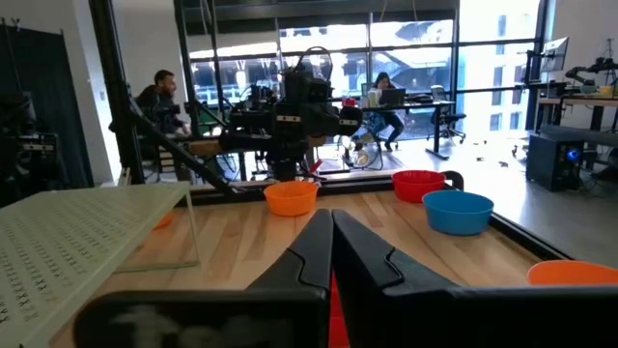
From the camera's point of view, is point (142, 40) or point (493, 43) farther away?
point (493, 43)
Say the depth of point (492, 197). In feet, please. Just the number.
9.9
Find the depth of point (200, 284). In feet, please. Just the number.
1.4
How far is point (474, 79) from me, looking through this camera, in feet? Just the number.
15.7
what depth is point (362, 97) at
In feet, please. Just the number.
15.0
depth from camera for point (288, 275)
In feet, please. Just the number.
0.2
